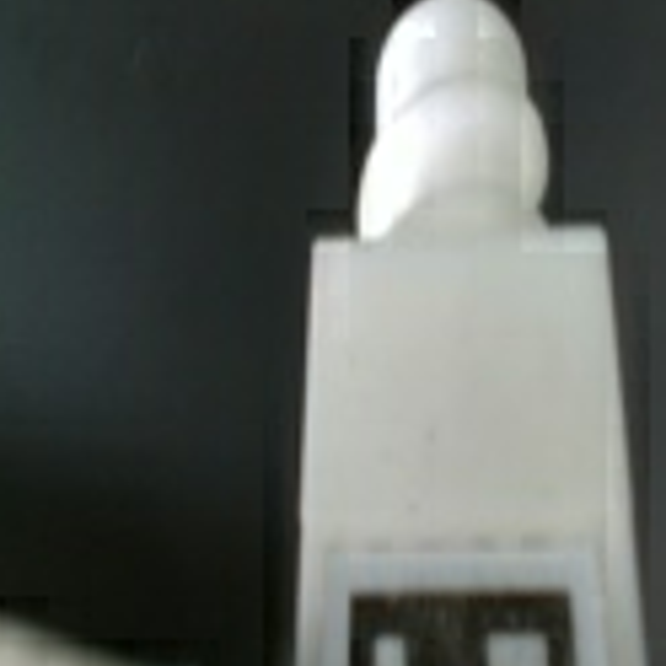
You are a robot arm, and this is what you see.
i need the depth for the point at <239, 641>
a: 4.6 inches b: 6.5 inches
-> b
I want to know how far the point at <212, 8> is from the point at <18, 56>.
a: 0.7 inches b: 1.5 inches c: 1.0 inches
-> b
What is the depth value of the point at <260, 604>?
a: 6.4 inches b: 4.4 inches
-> a
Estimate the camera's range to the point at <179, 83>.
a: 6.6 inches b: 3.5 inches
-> a
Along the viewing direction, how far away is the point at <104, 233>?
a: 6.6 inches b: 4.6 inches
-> a
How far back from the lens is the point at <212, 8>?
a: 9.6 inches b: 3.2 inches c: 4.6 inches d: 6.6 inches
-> d
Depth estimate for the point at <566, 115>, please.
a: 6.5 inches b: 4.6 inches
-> a
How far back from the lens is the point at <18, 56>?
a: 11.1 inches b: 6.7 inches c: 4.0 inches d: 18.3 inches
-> b
